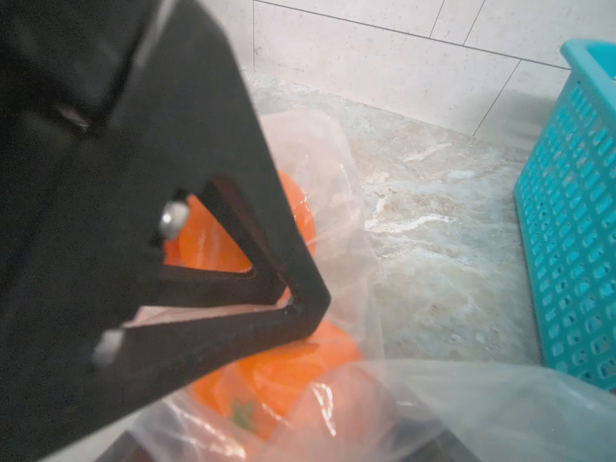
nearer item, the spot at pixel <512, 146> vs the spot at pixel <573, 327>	The spot at pixel <573, 327>.
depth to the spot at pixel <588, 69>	20.0 centimeters.
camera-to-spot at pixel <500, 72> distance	32.5 centimeters.
